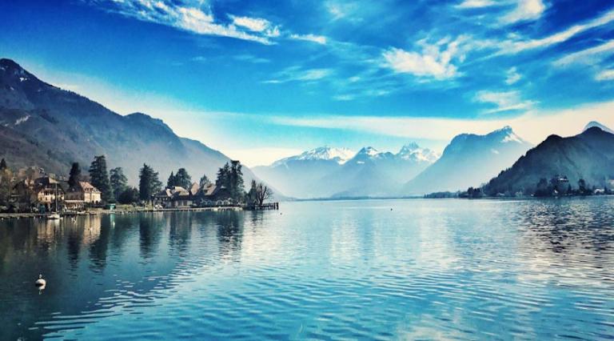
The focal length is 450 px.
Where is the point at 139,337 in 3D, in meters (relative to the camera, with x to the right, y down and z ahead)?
(-9.10, 9.06, 24.23)

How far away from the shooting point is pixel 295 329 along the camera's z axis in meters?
25.2

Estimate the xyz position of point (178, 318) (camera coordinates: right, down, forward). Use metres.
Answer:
(-7.97, 9.17, 27.72)

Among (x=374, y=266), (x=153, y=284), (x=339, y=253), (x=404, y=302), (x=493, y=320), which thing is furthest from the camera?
(x=339, y=253)

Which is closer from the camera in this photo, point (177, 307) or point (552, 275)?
point (177, 307)

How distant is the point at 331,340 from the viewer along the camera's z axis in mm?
23312

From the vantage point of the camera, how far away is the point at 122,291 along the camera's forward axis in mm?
34938

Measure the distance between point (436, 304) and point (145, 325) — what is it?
61.3 ft

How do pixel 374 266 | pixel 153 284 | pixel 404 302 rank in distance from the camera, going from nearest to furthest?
pixel 404 302 < pixel 153 284 < pixel 374 266

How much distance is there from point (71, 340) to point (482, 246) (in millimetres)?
51975

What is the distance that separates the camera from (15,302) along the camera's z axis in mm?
31906

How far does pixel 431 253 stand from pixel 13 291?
43.1 m

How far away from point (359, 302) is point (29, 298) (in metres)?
24.3

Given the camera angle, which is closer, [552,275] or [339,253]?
[552,275]

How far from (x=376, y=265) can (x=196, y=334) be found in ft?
84.8

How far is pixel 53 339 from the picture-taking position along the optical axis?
78.5ft

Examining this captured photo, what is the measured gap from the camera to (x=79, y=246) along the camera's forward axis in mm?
66312

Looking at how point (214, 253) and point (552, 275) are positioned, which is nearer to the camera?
point (552, 275)

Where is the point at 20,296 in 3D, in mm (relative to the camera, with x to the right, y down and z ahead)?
(-21548, 9466, 33531)

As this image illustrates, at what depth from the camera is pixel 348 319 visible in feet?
88.4

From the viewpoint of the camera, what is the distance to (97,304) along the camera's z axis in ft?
102

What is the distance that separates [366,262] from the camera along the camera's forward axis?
161 ft

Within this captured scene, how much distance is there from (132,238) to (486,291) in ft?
204
